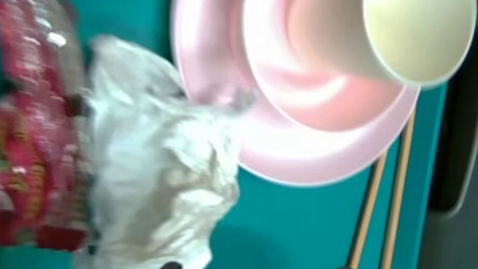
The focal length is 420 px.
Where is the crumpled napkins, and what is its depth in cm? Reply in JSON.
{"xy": [161, 181], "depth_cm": 20.9}
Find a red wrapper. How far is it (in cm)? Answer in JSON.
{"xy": [25, 160], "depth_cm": 19.5}
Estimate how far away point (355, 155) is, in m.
0.29
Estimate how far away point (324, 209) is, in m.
0.31
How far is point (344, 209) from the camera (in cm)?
31.5
